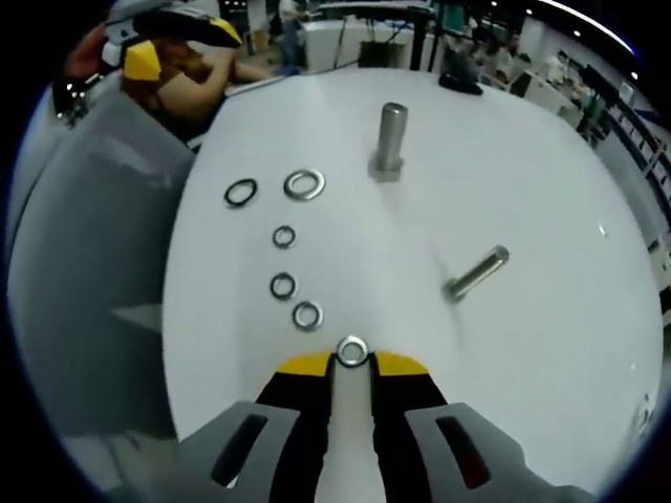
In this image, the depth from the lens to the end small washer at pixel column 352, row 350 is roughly 12.4cm.
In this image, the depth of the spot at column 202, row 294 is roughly 13.9cm.
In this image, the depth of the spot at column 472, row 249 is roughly 15.3cm.
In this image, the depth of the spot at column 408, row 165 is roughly 19.4cm.
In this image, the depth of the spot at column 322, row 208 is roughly 17.0cm.
